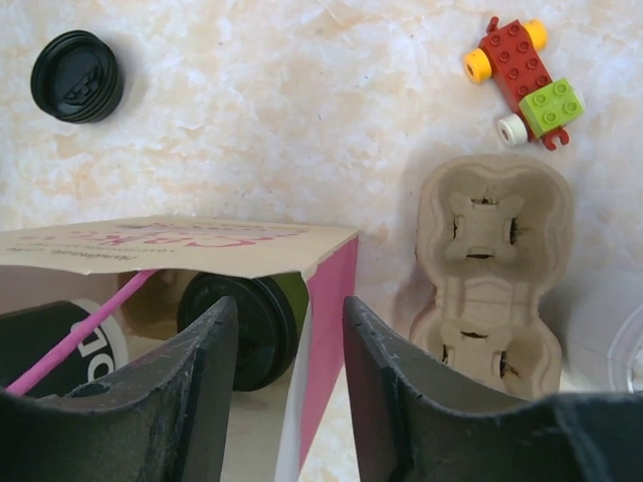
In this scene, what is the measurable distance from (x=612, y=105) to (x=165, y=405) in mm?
437

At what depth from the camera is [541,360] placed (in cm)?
31.6

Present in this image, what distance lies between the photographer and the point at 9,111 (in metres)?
0.474

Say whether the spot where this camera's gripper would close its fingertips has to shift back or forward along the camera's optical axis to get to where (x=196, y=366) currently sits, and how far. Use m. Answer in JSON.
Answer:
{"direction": "back", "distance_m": 0.062}

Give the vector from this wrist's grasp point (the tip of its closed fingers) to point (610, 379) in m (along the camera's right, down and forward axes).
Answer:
(0.176, 0.058, 0.104)

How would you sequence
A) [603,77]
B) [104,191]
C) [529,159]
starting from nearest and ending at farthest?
[529,159], [603,77], [104,191]

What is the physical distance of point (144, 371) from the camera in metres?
0.083

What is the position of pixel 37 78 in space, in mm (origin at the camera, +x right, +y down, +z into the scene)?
(-294, -168, 433)

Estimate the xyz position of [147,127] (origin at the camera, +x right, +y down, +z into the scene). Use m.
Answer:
(-0.183, -0.119, 0.446)

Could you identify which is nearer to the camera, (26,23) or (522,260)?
(522,260)

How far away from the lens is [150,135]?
44.6 cm

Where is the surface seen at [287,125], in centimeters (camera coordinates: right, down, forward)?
(-3.3, -11.3, 42.3)

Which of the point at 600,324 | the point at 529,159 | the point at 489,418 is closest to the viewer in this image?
the point at 489,418

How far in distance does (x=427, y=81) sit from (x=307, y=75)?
0.369 ft

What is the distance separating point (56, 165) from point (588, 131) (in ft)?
1.729

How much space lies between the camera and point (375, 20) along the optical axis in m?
0.411

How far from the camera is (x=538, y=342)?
12.58 inches

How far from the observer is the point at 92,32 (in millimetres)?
458

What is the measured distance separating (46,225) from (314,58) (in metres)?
0.342

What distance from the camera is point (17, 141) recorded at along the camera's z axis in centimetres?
47.2

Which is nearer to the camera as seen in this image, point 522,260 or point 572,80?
point 522,260

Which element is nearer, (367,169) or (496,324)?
(496,324)

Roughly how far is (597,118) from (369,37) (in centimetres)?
21.2

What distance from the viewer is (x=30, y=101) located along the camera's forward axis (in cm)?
47.0

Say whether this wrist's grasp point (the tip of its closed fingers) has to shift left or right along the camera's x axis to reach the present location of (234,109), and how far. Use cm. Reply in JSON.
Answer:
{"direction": "left", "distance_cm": 7.6}

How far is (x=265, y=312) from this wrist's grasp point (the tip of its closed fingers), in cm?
13.2

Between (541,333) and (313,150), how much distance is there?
0.247 metres
